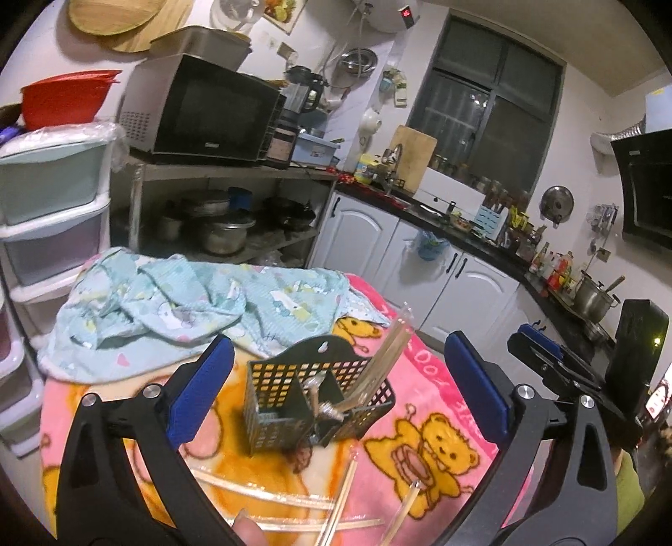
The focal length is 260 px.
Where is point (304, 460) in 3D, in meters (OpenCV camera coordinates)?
(-0.041, 0.260, 0.277)

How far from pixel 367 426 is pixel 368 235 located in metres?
1.26

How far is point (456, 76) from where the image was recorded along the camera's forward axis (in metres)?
1.55

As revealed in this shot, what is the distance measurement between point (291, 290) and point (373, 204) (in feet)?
3.24

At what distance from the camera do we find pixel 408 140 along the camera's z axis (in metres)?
1.72

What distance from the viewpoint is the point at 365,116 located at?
1562 mm

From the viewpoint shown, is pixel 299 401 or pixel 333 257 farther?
pixel 333 257

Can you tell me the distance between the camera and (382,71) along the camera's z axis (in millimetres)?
1410

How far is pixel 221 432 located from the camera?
10.63 inches

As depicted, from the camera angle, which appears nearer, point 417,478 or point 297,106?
point 417,478

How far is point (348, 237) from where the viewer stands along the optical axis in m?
1.56

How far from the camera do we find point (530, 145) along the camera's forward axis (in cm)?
144.8

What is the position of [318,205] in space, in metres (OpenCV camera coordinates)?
(-0.100, -0.382, 1.548)

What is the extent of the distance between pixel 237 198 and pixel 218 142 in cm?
43.9

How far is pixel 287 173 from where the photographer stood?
1.00m

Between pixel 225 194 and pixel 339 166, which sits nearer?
pixel 225 194

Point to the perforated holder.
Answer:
(311, 402)

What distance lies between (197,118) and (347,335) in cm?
65.2
